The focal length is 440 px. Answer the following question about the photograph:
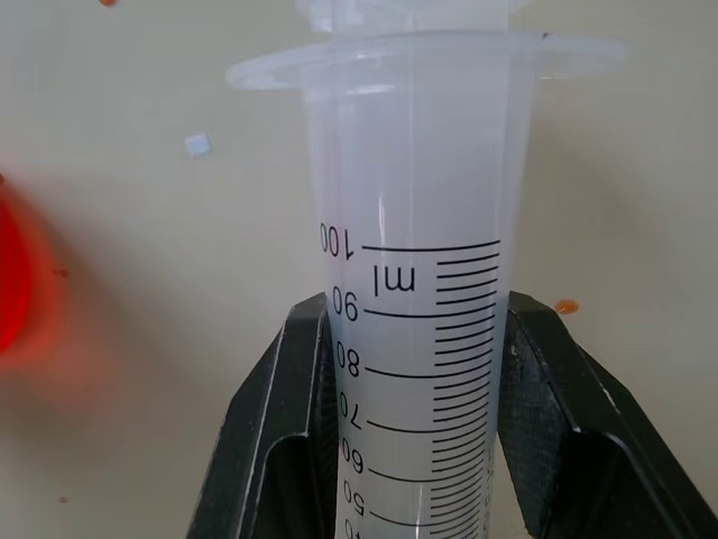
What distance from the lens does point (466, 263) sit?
2.64 inches

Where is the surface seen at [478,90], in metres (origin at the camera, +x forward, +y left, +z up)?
(0.062, -0.018, 0.026)

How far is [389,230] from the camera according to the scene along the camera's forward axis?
6.6 cm

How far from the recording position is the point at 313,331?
73 millimetres

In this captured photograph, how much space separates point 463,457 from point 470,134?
0.055 metres

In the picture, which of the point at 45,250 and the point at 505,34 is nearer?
the point at 505,34

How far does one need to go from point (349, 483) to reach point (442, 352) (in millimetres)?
34

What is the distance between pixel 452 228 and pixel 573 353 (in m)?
0.026

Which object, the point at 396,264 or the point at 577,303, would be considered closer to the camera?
the point at 396,264

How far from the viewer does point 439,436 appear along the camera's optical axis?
7.6 cm

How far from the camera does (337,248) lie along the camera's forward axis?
0.238 ft

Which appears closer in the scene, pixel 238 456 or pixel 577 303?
pixel 238 456

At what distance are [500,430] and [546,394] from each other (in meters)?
0.021

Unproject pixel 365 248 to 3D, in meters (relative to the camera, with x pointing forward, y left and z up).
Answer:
(0.068, -0.002, 0.003)

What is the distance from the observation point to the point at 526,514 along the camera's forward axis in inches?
2.72

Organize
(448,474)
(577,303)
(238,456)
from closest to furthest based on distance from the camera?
(238,456), (448,474), (577,303)

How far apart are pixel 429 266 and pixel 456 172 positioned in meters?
0.014

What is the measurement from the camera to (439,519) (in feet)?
0.268

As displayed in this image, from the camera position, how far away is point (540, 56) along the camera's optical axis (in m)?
0.067

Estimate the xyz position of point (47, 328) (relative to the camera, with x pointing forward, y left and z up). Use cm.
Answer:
(12.6, 8.8, -1.6)

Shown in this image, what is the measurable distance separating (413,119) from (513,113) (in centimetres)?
1.6

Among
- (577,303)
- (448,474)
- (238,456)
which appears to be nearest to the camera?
(238,456)

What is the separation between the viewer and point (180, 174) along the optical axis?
0.113 metres
